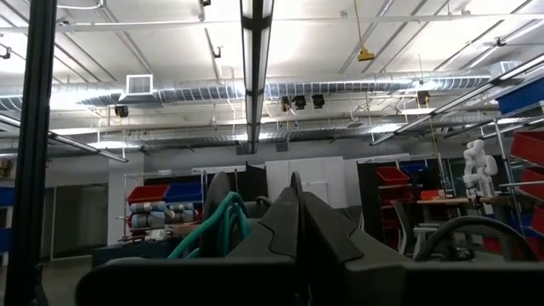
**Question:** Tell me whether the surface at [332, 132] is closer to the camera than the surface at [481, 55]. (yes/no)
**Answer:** No

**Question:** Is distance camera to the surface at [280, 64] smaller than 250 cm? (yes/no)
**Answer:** No

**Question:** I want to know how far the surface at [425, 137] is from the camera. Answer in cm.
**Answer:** 540

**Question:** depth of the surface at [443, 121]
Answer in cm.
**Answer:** 487

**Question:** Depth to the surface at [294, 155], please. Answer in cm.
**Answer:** 535

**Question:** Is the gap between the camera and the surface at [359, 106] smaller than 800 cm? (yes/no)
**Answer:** Yes

